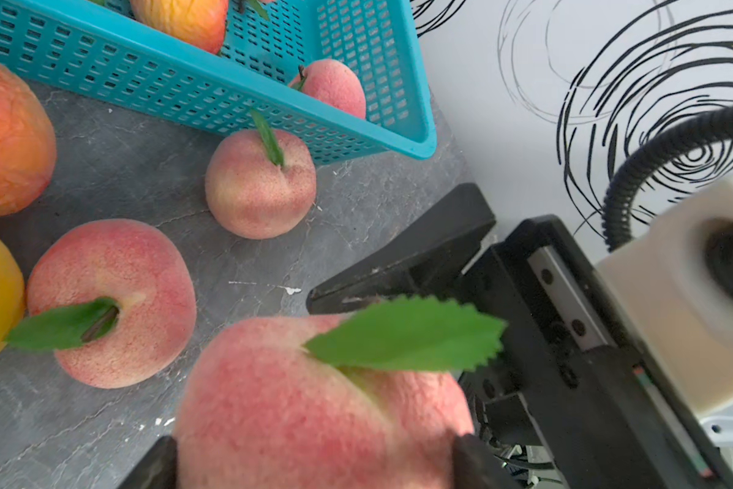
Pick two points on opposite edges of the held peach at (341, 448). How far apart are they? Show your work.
True size ≈ 5.8 cm
Endpoints: (178, 448), (452, 448)
Size in pixels = 452 − 178 = 274 px
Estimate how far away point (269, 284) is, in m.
0.327
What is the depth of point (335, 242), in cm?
38.9
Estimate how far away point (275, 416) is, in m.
0.081
